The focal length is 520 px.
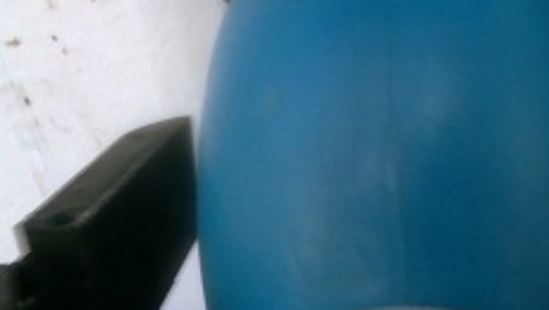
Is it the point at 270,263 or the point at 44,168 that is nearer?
the point at 270,263

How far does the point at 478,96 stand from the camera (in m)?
0.058

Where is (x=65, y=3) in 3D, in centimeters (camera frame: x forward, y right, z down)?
(27.2, -10.3, -7.6)

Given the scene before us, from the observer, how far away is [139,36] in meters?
0.269

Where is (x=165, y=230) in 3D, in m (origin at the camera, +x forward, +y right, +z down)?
(0.095, -0.018, 0.013)

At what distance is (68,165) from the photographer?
31.2 cm

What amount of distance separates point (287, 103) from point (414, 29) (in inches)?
0.71

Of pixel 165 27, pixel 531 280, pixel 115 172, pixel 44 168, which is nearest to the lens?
pixel 531 280

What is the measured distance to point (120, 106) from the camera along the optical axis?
28.8cm

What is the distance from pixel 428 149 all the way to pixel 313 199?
0.049 ft

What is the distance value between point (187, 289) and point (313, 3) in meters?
0.285

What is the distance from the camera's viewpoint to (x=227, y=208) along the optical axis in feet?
0.226

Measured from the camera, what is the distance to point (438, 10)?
0.199ft

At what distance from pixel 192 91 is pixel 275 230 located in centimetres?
21.9

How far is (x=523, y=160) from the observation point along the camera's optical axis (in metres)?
0.058

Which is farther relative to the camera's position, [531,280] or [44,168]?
[44,168]

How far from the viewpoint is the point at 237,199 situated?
0.068 meters

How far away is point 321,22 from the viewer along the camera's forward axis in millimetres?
64

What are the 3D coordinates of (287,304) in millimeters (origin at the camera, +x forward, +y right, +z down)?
(63, 2, 18)

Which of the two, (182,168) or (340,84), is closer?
(340,84)

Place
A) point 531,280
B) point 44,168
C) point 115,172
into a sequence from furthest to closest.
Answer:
point 44,168, point 115,172, point 531,280

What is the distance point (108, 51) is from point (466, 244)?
25.1cm
